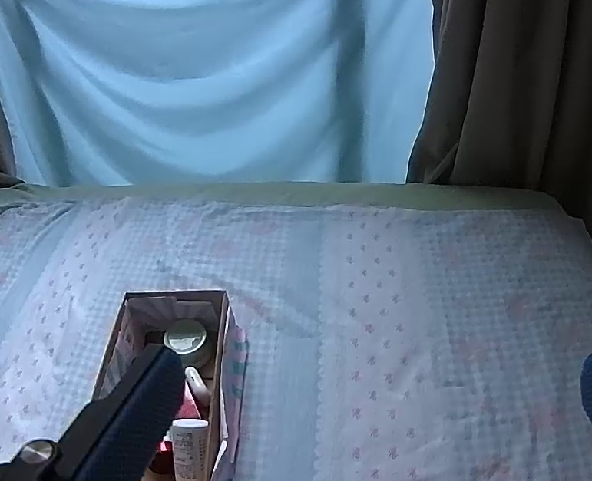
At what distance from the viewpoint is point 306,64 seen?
41.31 inches

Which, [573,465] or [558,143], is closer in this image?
[573,465]

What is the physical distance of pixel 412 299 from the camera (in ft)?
2.410

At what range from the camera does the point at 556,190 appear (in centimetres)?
93.2

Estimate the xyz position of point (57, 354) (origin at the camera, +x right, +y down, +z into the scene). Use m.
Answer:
(-0.409, 0.193, 0.711)

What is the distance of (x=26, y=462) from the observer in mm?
75

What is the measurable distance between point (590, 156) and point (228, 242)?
766mm

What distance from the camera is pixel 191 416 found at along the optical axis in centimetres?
57.9

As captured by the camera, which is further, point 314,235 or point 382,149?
point 382,149

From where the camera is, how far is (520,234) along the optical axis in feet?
2.656

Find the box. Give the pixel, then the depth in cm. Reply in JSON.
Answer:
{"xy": [226, 384], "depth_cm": 59.4}

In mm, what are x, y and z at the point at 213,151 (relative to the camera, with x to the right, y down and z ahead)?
(-223, -231, 1220)

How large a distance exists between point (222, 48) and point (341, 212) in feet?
1.635

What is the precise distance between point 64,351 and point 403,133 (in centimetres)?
90.5

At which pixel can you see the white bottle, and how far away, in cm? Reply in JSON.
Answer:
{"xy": [189, 452], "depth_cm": 51.1}

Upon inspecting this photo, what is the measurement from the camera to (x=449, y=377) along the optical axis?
0.618 meters

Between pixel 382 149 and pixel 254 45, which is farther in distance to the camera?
pixel 382 149

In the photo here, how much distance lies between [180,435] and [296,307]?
0.304 m

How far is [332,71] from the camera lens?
41.45 inches
